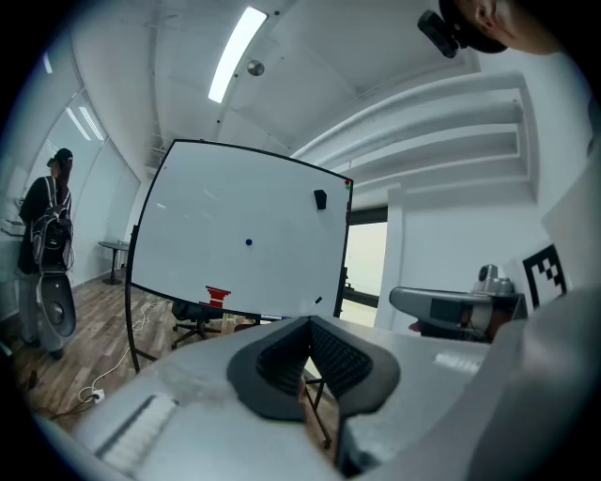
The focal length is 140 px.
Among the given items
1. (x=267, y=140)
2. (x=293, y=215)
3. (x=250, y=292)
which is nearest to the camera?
(x=250, y=292)

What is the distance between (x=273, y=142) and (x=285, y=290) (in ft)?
8.293

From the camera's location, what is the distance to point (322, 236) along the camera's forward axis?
0.787m

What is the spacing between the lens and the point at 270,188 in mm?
734

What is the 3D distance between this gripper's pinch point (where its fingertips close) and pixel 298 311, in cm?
68.3

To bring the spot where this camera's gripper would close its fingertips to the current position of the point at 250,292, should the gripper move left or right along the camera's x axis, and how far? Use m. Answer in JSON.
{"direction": "left", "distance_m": 0.270}

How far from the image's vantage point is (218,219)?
649 mm

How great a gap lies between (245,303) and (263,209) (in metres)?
0.494

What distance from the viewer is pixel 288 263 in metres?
0.724

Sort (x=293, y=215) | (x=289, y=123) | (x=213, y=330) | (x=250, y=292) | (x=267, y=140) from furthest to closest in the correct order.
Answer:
1. (x=267, y=140)
2. (x=289, y=123)
3. (x=213, y=330)
4. (x=293, y=215)
5. (x=250, y=292)

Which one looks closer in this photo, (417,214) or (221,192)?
(221,192)

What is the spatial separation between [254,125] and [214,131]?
3.251ft

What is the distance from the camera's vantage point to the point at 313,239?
0.772 meters

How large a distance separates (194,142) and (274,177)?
568 millimetres

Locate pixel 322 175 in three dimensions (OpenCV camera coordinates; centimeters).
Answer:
(12.2, -41.5, 82.5)

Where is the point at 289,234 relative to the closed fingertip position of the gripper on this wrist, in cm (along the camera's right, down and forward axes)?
(-7.7, -9.4, 62.9)

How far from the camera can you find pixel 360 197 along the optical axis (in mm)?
1182

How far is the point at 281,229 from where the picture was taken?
0.729 meters

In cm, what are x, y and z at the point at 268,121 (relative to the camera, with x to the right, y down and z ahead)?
(-56.8, -197.2, 187.0)

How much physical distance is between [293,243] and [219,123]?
300.1 cm

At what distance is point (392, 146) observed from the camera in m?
0.817

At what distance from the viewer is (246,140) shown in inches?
86.23

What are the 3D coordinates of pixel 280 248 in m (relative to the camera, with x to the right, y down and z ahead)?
(-0.116, 0.033, 0.720)

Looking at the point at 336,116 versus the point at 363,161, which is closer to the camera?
the point at 363,161

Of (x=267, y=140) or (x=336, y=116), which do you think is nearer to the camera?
(x=336, y=116)

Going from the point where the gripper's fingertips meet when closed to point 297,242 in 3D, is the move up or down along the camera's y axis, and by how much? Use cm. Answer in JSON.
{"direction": "up", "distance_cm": 4.9}

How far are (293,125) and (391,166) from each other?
5.945 ft
